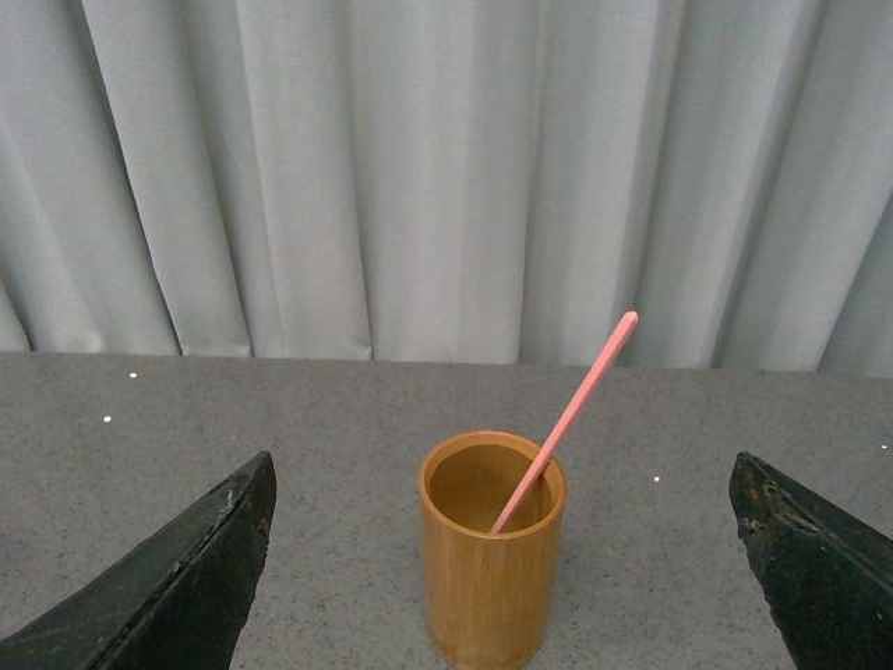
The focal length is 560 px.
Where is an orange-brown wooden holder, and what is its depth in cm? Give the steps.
Pixel: (489, 582)
Edges: (423, 550), (557, 550)
Size in pixels = 557 − 423 = 134 px
Actual size ≈ 7.4 cm
Depth = focal length × actual size ÷ size in pixels = 560 × 7.4 ÷ 134 = 30.9 cm
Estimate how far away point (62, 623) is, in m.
0.06
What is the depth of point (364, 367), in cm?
62.7
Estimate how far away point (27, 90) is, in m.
0.50
